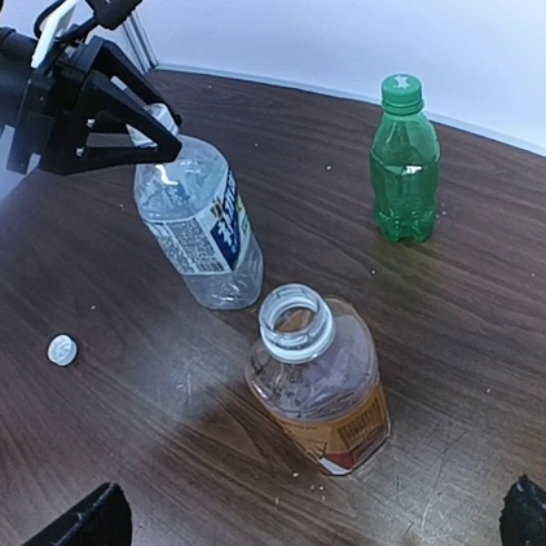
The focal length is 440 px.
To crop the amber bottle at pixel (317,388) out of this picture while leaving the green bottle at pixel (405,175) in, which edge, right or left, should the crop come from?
left

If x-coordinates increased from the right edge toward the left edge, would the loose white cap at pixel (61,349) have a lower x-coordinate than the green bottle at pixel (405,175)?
no

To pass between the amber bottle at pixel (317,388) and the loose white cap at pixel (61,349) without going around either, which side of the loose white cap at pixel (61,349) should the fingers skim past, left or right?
right

